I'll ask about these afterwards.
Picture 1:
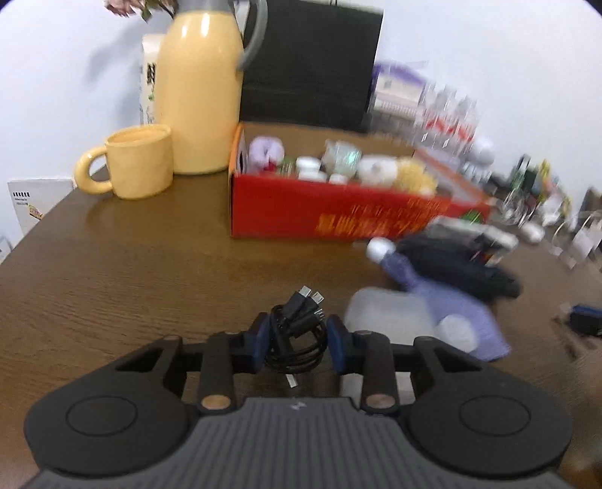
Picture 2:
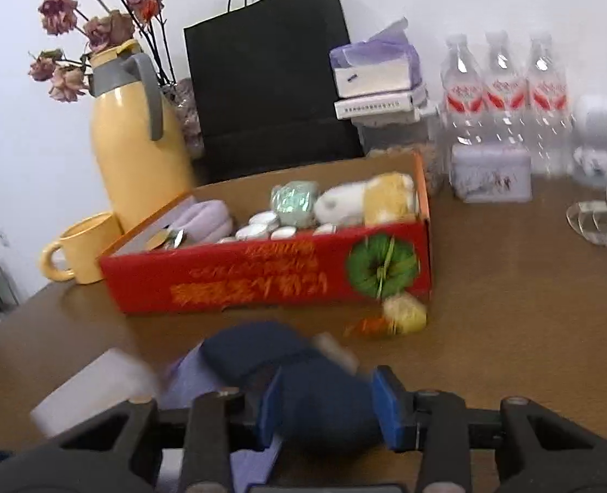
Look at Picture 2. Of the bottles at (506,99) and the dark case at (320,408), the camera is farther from the bottles.
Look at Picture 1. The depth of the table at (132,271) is 22 cm.
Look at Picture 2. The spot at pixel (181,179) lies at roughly 57 cm from the camera.
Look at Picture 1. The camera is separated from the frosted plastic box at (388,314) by 18 cm.
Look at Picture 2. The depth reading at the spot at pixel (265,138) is 61 cm.
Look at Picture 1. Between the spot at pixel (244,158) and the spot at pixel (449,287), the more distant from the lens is the spot at pixel (244,158).
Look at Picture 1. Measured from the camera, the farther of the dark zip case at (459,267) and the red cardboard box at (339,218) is the red cardboard box.
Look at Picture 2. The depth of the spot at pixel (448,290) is 33 cm.
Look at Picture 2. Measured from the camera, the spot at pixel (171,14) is 68 cm away.
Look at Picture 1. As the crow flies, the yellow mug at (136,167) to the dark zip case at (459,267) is 38 cm.
